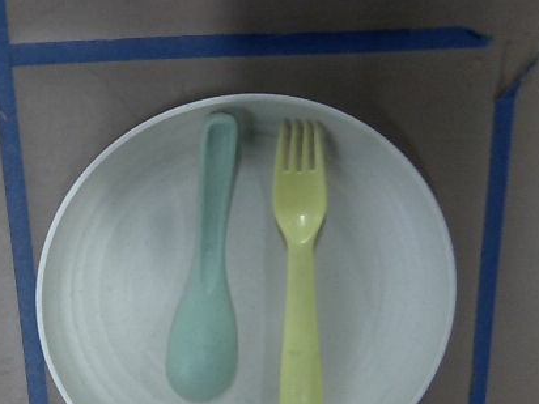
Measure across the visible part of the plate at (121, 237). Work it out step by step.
Actual size ~ 20.4 cm
Edges: (37, 294), (454, 294)
Size in the image = 454 - 37 = 417 px
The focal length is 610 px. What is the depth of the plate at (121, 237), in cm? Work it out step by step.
Depth = focal length * actual size / size in the image = 610 * 20.4 / 417 = 29.8 cm
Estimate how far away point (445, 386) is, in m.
0.336
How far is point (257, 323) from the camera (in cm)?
32.1
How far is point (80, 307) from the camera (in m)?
0.313
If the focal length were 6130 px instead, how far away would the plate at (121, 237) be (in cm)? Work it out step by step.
Depth = focal length * actual size / size in the image = 6130 * 20.4 / 417 = 299.9 cm
